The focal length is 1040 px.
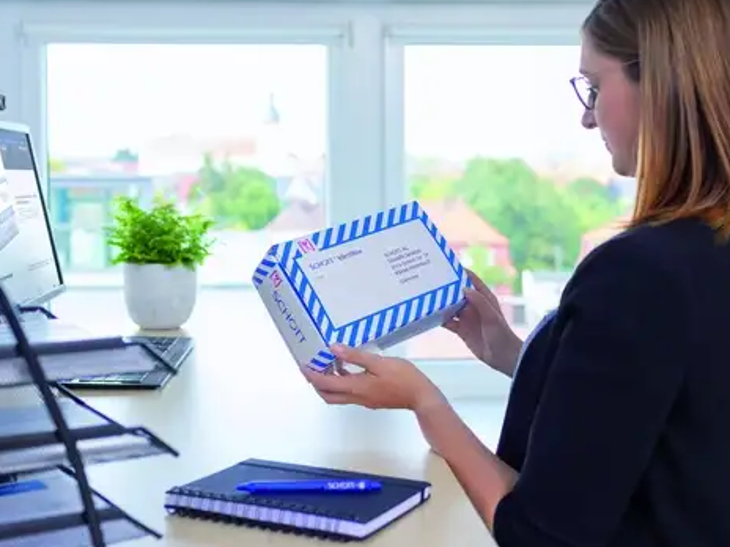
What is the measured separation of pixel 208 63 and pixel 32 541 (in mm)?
2187

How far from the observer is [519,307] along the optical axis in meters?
2.90

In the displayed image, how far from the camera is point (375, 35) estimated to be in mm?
2796

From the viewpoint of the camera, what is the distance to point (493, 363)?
1647 mm

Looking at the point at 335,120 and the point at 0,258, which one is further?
the point at 335,120

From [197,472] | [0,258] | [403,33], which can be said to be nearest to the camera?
[197,472]

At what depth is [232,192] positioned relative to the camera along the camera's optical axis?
112 inches

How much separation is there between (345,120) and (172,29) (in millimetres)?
514

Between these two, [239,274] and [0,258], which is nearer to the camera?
[0,258]

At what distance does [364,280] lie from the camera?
1330 mm

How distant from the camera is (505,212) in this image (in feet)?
9.43

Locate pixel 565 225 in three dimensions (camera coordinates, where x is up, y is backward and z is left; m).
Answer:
(0.13, -2.89, -0.56)

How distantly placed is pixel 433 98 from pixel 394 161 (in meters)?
0.21

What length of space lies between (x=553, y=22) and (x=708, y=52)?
176 centimetres

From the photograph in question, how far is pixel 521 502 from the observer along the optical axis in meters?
1.09

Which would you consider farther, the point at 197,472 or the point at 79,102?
the point at 79,102

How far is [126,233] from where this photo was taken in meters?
2.28

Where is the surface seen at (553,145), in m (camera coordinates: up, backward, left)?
(0.35, -2.86, -0.52)

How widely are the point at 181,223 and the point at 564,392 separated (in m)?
1.43

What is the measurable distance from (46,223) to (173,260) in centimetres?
29

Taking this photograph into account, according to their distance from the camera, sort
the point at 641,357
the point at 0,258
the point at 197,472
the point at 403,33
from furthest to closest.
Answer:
the point at 403,33 → the point at 0,258 → the point at 197,472 → the point at 641,357

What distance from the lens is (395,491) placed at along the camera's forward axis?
43.0 inches

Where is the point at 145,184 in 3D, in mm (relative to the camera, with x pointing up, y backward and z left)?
(242, -2851, 598)
